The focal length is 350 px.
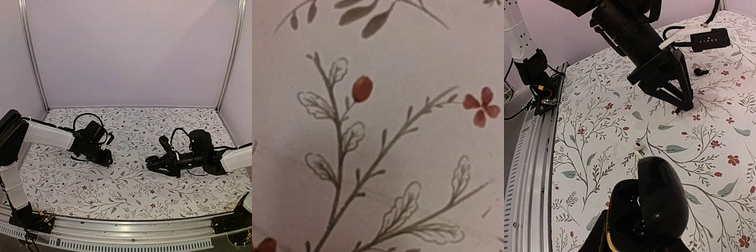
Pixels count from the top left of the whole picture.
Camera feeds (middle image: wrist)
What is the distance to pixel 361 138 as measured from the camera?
0.102 meters

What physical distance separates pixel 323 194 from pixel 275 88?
0.033 m

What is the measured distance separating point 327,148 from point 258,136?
20 mm

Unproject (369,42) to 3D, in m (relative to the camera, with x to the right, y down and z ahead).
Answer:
(-0.003, -0.025, 0.105)

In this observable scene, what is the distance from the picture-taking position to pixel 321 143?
10.0 cm

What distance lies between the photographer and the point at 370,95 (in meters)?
0.104

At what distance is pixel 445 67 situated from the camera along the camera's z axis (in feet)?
0.357

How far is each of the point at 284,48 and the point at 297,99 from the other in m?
0.016

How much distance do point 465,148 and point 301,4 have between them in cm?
6.7

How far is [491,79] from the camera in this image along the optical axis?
0.111 m

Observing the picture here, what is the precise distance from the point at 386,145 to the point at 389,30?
0.035m

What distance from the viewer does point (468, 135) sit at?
0.354ft

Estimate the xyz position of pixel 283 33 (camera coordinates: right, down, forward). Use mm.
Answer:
(-28, -28, 101)

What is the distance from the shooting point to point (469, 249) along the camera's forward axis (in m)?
0.105

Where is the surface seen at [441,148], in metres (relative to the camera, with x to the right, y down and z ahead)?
(0.019, 0.007, 0.106)

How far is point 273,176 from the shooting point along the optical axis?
97 millimetres

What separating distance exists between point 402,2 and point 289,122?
0.051 m

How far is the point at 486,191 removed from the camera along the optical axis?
4.22 inches
